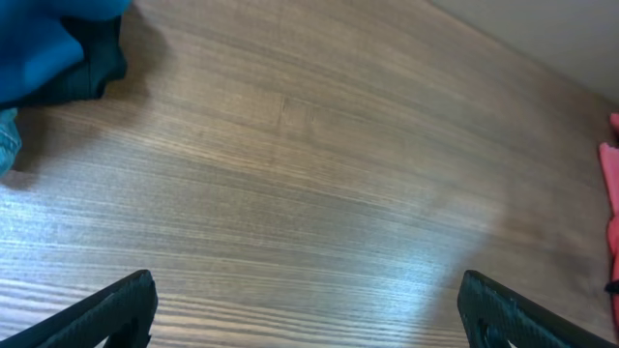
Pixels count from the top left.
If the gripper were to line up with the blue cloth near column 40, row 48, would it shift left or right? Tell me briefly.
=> Measured against the claw, the blue cloth near column 40, row 48 lies left.
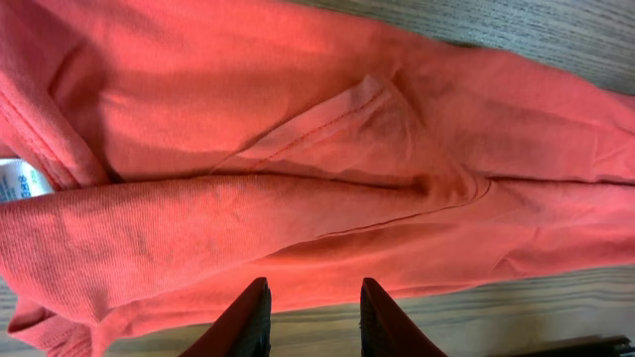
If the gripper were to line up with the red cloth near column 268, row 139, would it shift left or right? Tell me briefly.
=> Measured against the claw, the red cloth near column 268, row 139 lies left.
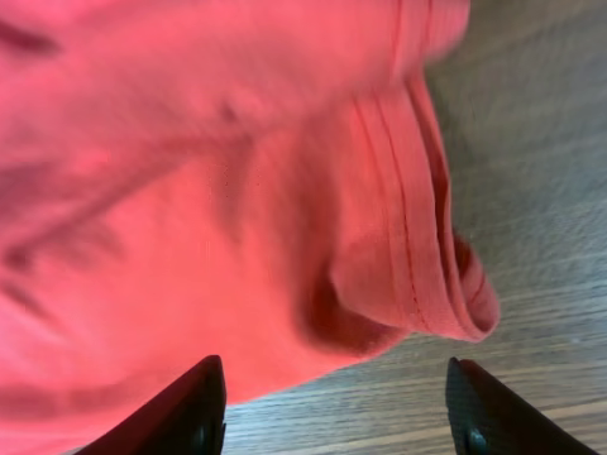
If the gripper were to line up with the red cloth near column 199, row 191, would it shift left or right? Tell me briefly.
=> Measured against the claw, the red cloth near column 199, row 191 lies left.
